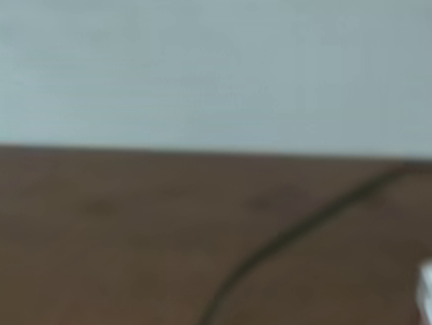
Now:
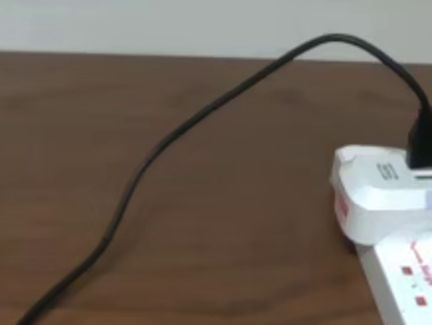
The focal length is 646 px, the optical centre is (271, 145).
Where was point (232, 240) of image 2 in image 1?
out of view
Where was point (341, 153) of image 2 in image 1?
[426, 273]
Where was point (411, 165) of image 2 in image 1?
out of view
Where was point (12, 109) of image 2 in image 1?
[98, 211]
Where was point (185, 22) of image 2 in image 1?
[268, 119]
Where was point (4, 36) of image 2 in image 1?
[94, 133]
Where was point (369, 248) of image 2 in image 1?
out of view
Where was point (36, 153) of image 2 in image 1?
[118, 260]
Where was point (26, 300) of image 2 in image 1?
out of view
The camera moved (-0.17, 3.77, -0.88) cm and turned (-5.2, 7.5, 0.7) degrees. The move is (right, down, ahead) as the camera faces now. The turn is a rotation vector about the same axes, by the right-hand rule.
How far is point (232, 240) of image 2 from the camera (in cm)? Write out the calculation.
Match in image 1: out of view, so can't triangulate
Estimated depth: about 39.1 cm
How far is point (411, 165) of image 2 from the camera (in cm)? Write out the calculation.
Match in image 1: out of view, so can't triangulate
Estimated depth: about 36.3 cm
